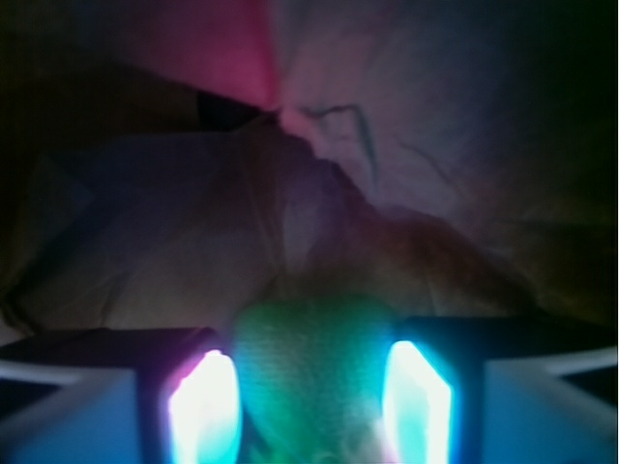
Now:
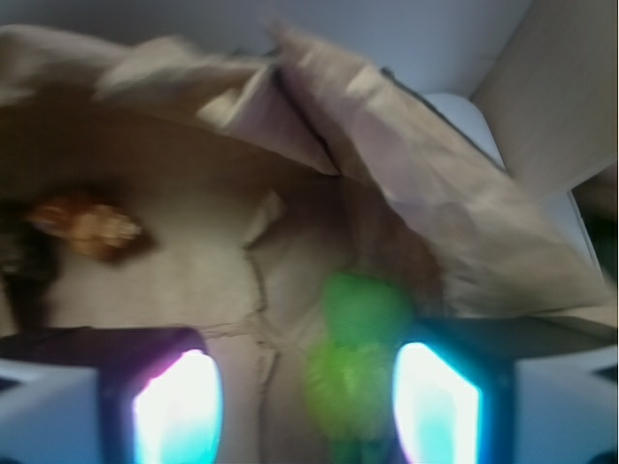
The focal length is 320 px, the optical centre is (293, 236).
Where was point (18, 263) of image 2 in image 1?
out of view
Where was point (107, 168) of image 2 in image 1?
out of view
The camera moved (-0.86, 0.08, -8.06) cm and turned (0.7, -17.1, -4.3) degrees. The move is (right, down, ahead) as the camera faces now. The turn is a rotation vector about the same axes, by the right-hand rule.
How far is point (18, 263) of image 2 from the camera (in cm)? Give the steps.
Same point in image 1: out of view, so can't triangulate
Depth by eye ≈ 13.5 cm
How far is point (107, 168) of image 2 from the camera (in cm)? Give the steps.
Same point in image 1: out of view, so can't triangulate
Depth by eye ≈ 16.1 cm
